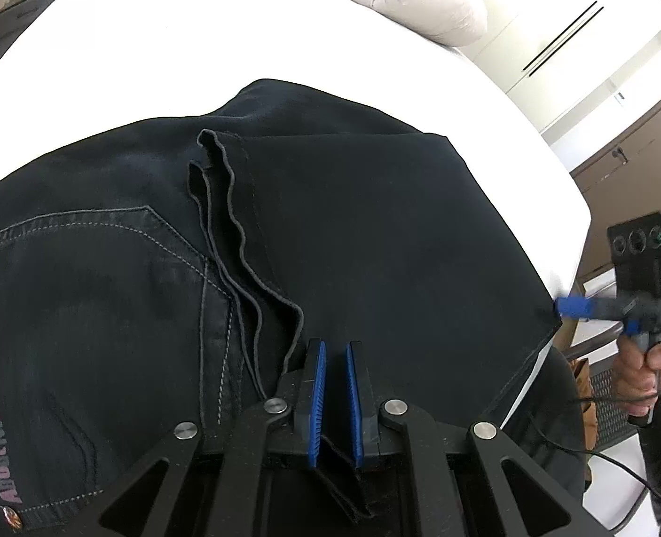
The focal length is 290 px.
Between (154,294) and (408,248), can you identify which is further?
(408,248)

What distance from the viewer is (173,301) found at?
0.123 metres

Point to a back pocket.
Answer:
(92, 303)

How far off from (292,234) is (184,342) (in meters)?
0.079

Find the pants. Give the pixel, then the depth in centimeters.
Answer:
(342, 236), 16.8 centimeters

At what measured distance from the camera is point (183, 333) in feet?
0.391

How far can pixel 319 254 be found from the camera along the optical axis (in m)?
0.157

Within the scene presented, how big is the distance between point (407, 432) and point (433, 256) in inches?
5.62

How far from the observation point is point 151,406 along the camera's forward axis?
0.325ft

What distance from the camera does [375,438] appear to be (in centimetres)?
7.0

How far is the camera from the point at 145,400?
9.9 cm

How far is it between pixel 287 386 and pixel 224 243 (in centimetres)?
7.8

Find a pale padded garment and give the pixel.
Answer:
(417,2)

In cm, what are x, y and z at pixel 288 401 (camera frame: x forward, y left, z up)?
(8.6, 1.3, -4.2)

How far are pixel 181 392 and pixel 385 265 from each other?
0.425ft

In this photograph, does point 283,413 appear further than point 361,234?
No

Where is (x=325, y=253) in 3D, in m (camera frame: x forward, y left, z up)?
(0.158, 0.003, 0.008)

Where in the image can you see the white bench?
(153, 58)

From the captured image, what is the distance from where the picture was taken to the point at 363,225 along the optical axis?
177 millimetres

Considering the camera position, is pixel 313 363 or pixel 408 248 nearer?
pixel 313 363

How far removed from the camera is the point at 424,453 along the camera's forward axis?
59 millimetres
